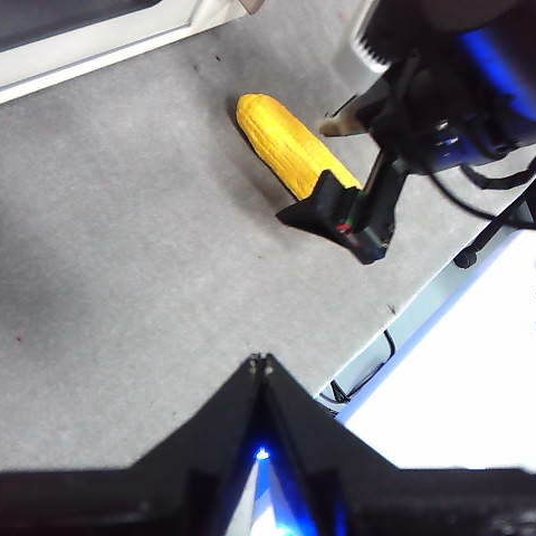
The corn at column 280, row 141 - up or down from the gripper axis in the wrist image?

In the gripper's camera frame, the direction toward the corn at column 280, row 141 is up.

If the gripper were to line up with the corn at column 280, row 141, would it shift left or right?

Relative to the gripper, the corn at column 280, row 141 is on the right.

How far past the fingertips, in the pointing direction, is the corn at column 280, row 141, in centimeters? A rough figure will do.

The remaining forward travel before the fingers are even with the corn at column 280, row 141 is 29 centimetres.

